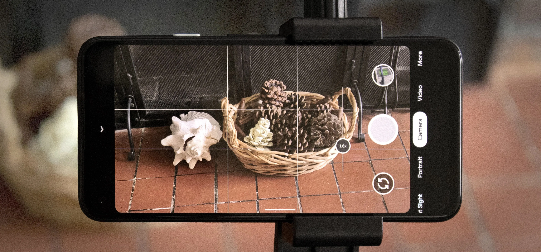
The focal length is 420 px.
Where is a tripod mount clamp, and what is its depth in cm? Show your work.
Position in the image: (334, 231)
Opposite edges: (282, 231), (382, 230)
Span in the image = √((382 - 282)² + (231 - 230)²) = 100 px
Real span ≈ 3.9 cm
Distance = focal length · real span / span in the image = 420 · 3.9 / 100 = 16.4 cm
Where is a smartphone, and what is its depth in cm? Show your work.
Position in the image: (267, 130)
Opposite edges: (80, 127), (459, 130)
Span in the image = √((459 - 80)² + (130 - 127)²) = 379 px
Real span ≈ 15.1 cm
Distance = focal length · real span / span in the image = 420 · 15.1 / 379 = 16.7 cm
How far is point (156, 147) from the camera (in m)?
0.169
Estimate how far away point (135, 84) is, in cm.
16.4
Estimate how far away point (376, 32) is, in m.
0.160
